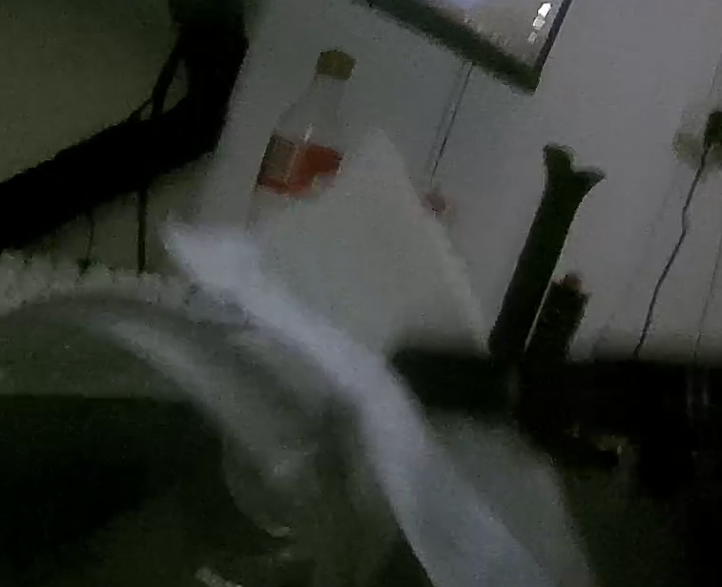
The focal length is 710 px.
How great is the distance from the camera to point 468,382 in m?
0.167

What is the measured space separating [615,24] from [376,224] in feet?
2.788

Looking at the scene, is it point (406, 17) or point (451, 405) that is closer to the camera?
point (451, 405)

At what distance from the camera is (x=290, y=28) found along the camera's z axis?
653 mm

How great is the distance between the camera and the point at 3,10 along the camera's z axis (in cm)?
49.4

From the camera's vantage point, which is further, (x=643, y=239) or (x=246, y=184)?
(x=643, y=239)

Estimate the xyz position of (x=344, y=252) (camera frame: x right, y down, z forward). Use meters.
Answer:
(-0.004, -0.011, 0.193)

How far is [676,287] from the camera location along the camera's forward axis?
1.150m

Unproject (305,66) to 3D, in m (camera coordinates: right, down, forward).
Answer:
(-0.055, -0.227, 0.676)

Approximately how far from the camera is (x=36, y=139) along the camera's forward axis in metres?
0.545

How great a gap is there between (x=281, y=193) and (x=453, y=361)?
399 mm

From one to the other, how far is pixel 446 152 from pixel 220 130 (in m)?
0.281

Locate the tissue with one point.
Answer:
[411,467]

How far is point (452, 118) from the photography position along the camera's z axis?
797 mm

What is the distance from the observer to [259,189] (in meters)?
0.557

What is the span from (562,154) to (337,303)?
610 mm

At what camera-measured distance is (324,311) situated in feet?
0.617

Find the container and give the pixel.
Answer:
(106, 485)

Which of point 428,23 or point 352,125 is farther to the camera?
point 352,125
